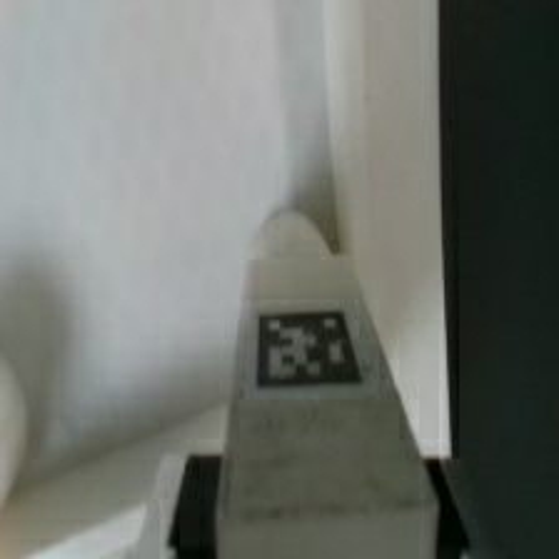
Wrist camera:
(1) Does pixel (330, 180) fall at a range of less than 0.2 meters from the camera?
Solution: Yep.
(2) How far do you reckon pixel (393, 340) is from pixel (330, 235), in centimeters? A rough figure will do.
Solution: 3 centimeters.
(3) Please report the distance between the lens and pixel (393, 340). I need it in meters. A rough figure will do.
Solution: 0.12 meters.
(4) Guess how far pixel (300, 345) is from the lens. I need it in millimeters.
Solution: 79 millimeters.
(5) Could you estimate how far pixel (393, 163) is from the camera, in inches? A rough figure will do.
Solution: 4 inches.
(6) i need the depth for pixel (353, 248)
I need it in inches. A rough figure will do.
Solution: 5 inches.
